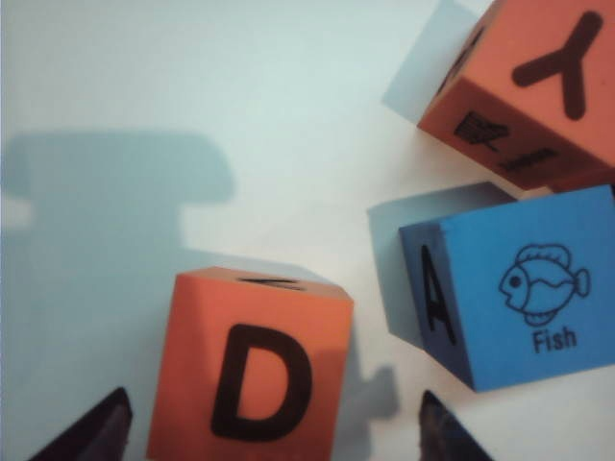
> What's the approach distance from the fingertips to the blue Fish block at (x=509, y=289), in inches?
1.4 in.
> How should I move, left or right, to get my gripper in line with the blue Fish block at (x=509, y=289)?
Hmm, right.
